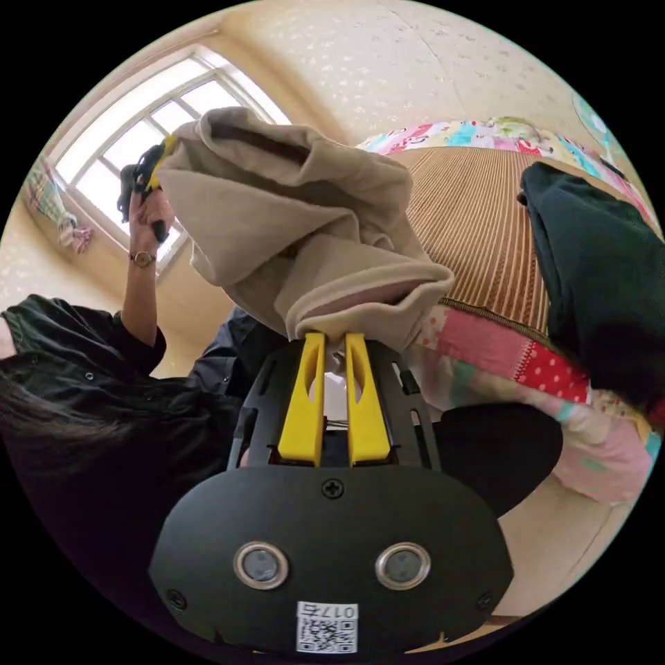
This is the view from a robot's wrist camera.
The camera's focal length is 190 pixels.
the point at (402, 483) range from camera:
4.5 cm
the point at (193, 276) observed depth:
152.6 cm
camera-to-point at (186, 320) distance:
161.7 cm
